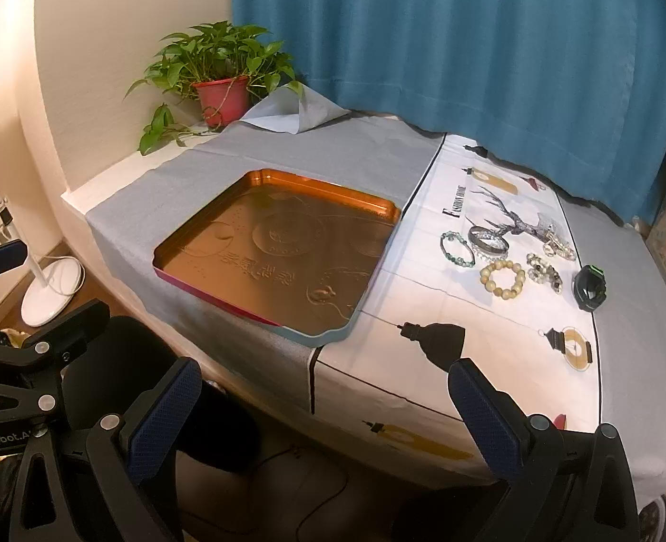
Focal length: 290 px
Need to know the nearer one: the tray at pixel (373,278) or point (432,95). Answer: the tray at pixel (373,278)
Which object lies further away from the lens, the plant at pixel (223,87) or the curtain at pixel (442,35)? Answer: the plant
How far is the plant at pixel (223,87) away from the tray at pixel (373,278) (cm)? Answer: 60.5 cm
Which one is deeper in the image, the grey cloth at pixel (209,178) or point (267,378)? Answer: the grey cloth at pixel (209,178)
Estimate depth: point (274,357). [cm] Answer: 27.8 cm
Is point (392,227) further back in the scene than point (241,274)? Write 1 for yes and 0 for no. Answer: 1
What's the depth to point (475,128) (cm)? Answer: 63.6 cm
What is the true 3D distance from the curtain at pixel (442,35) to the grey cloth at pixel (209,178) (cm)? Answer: 60.6 cm
